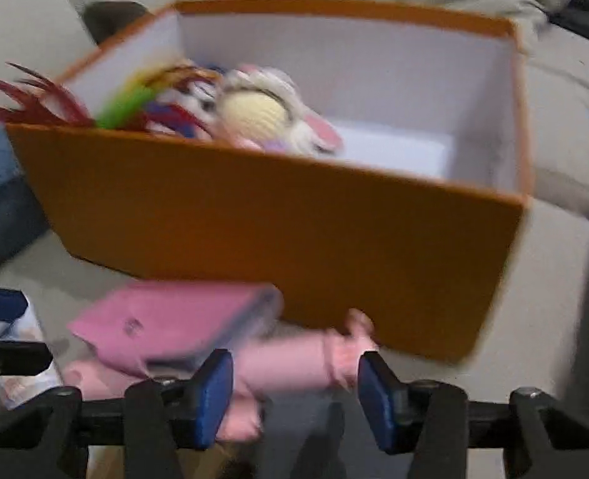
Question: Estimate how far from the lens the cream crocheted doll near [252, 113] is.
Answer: ~12 in

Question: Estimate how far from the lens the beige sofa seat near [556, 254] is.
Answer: ~11 in

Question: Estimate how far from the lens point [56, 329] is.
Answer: ~12 in

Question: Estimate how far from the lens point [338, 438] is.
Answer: ~9 in

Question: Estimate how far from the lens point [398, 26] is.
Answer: ~13 in

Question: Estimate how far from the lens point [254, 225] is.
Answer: ~9 in

